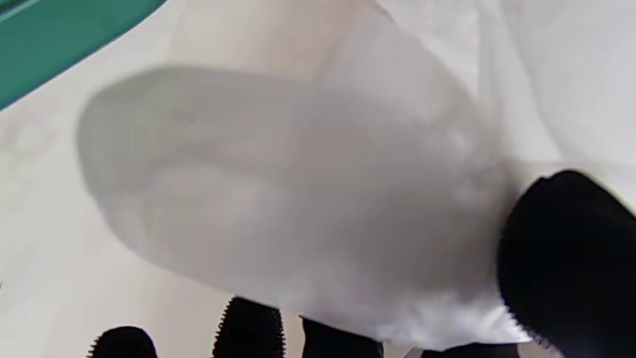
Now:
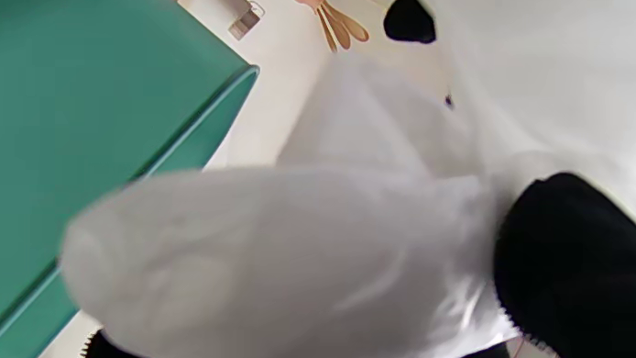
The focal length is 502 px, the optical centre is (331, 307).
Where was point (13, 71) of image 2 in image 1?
out of view
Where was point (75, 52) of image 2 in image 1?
out of view
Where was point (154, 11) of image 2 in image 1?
out of view
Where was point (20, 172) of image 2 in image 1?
out of view
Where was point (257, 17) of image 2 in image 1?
out of view
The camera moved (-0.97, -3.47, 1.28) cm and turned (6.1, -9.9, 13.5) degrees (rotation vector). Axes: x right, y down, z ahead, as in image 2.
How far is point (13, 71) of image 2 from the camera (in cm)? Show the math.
Match in image 1: out of view, so can't triangulate
Depth ≈ 21.3 cm
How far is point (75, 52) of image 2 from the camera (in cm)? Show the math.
Match in image 1: out of view, so can't triangulate
Depth ≈ 22.4 cm
